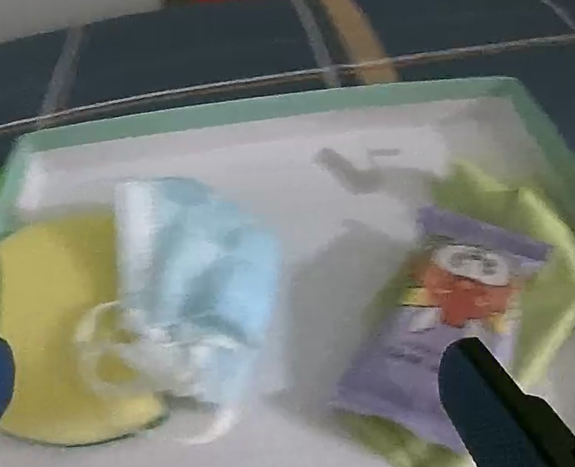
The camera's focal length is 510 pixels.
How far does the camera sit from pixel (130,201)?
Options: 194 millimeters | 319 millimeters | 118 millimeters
194 millimeters
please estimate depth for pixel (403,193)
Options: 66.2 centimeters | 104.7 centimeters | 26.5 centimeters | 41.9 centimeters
26.5 centimeters
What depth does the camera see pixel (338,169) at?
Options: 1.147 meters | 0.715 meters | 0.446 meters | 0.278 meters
0.278 meters
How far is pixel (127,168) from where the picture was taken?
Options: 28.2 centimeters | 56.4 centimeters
28.2 centimeters
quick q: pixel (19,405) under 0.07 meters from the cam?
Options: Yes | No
No
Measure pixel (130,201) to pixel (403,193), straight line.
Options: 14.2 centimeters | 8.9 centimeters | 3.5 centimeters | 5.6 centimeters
14.2 centimeters
